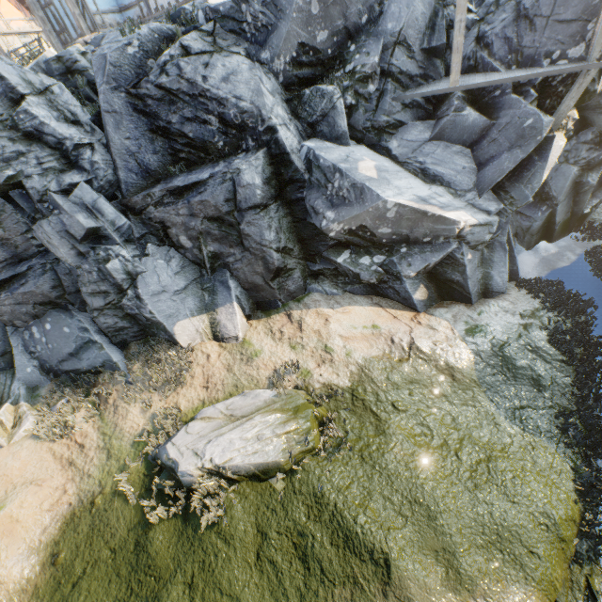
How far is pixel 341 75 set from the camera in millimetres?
9430

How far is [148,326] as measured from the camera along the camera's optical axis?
31.3 feet

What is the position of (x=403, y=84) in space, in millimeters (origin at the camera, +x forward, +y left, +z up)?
(9977, -3414, 7186)

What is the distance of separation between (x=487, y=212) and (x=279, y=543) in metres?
10.7

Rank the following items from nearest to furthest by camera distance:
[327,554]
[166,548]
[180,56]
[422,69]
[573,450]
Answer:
[327,554]
[166,548]
[573,450]
[180,56]
[422,69]

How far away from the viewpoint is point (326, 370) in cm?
860

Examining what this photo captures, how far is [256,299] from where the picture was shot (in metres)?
10.2

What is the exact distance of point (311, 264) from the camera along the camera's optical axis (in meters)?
10.5

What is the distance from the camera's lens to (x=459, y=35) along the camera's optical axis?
27.4 ft

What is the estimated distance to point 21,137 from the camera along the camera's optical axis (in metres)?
7.95

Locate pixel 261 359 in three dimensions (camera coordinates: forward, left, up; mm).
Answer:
(8844, 1175, -1727)

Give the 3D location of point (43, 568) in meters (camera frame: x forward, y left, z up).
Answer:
(6.27, 5.36, -5.57)

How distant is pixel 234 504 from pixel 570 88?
13.7 m

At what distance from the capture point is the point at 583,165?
1160 cm

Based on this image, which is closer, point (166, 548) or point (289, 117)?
point (166, 548)

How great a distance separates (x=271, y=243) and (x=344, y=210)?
95.4 inches

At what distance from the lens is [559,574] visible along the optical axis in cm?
548

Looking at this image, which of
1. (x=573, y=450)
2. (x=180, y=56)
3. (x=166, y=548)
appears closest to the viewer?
(x=166, y=548)

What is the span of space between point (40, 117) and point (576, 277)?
18295 millimetres

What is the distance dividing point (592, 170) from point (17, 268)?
20.4 m

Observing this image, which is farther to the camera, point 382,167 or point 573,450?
point 382,167

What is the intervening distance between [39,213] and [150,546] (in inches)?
344

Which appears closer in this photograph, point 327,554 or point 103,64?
point 327,554
